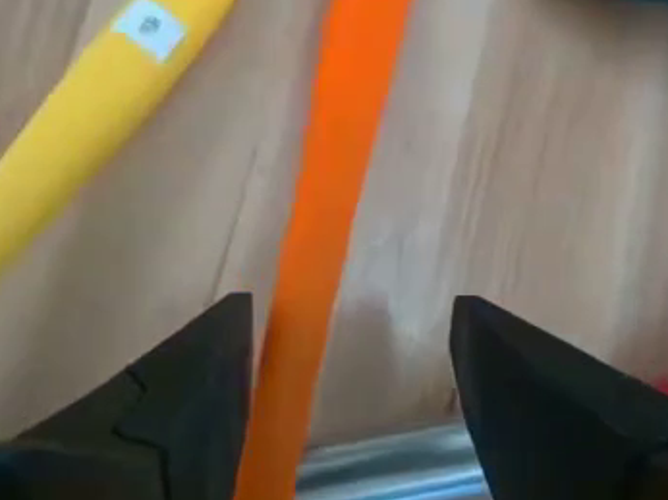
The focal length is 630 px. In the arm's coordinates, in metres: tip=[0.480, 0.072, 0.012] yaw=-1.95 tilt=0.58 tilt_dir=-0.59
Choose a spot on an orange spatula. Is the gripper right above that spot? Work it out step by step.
Orange spatula: pixel (325, 192)
Spot straight below the gripper: (341, 321)
Offset right in the picture ≈ -0.004 m
Offset up in the picture ≈ 0.025 m
Picture right, in the arm's axes = (cos(yaw), sin(yaw)) = (cos(-1.95), sin(-1.95)) = (-0.370, -0.929)
Picture up, in the arm's axes = (-sin(yaw), cos(yaw)) = (0.929, -0.370)
Move = offset right * picture right + offset up * picture up = -0.004 * (-0.370, -0.929) + 0.025 * (0.929, -0.370) = (0.025, -0.006) m
New position = tip + move = (0.480, 0.072) + (0.025, -0.006) = (0.505, 0.066) m
Distance to move = sqrt(0.025^2 + (-0.006)^2) = 0.026 m
Lined up (within 0.02 m)? 0.026 >= 0.02, so no
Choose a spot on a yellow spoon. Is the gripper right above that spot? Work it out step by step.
Yellow spoon: pixel (45, 163)
Spot straight below the gripper: (341, 321)
Offset right in the picture ≈ -0.056 m
Offset up in the picture ≈ 0.026 m
Picture right, in the arm's axes = (cos(yaw), sin(yaw)) = (cos(-1.95), sin(-1.95)) = (-0.370, -0.929)
Picture up, in the arm's axes = (-sin(yaw), cos(yaw)) = (0.929, -0.370)
Move = offset right * picture right + offset up * picture up = -0.056 * (-0.370, -0.929) + 0.026 * (0.929, -0.370) = (0.045, 0.042) m
New position = tip + move = (0.480, 0.072) + (0.045, 0.042) = (0.525, 0.114) m
Distance to move = sqrt(0.045^2 + 0.042^2) = 0.062 m
Lined up (within 0.02 m)? 0.062 >= 0.02, so no
